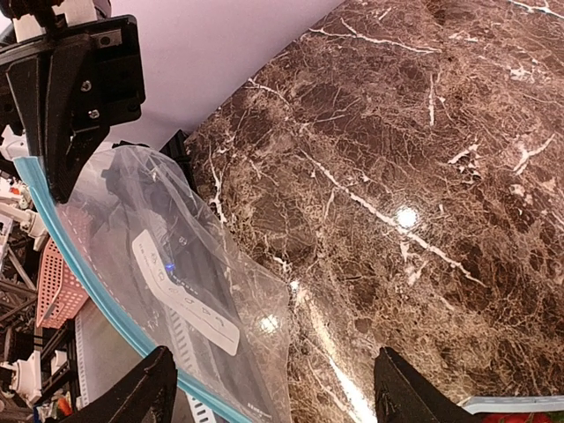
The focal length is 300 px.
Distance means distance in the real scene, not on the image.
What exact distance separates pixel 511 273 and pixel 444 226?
80 millimetres

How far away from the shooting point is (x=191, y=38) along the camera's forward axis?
50.0cm

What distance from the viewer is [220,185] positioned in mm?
472

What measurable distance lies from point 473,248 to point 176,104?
0.585 meters

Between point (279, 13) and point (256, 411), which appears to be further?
point (279, 13)

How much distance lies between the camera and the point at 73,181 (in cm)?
12.5

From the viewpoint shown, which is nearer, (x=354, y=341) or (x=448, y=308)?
(x=448, y=308)

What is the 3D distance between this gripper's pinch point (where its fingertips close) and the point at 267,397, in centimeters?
24.3

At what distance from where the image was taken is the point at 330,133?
1.266 ft

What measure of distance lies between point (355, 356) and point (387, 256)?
0.102m

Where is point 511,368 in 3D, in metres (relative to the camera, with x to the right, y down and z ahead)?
(0.196, 0.129, 0.172)

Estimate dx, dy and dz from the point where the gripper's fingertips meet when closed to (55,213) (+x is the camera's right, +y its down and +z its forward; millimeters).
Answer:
(-94, -51, 12)

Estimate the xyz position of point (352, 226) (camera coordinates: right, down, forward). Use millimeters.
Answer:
(85, 15, 316)

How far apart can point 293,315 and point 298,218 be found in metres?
0.116

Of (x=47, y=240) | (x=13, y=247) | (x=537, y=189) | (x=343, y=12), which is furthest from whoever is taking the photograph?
(x=13, y=247)

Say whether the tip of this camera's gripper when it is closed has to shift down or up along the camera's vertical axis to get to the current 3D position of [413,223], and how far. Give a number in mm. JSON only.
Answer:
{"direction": "up", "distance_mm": 41}

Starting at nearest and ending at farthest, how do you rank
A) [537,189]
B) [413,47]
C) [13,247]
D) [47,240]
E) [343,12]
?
[537,189] → [413,47] → [343,12] → [47,240] → [13,247]

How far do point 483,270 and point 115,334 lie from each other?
584 mm

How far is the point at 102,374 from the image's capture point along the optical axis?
467 millimetres

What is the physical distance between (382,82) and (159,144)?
1.601 feet

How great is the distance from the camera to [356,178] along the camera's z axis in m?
0.336

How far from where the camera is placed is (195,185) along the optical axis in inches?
20.35

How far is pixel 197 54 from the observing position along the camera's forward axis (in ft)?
1.727

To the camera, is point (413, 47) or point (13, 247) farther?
point (13, 247)

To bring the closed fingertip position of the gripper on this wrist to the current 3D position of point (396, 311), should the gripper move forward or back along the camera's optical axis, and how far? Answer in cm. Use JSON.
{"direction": "forward", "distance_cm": 16.0}

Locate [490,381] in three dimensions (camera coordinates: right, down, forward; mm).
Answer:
(180, 140, 178)

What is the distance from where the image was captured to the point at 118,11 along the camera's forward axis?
41.0 centimetres
